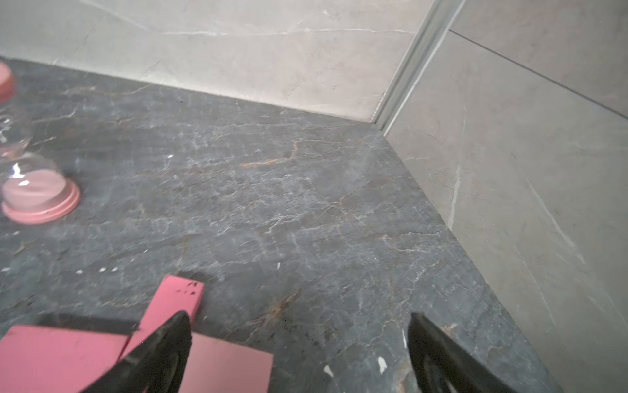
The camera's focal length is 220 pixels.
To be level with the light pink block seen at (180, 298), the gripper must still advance 4.6 cm.
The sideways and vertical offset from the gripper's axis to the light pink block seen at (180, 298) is 8.7 cm to the left and 4.1 cm down.
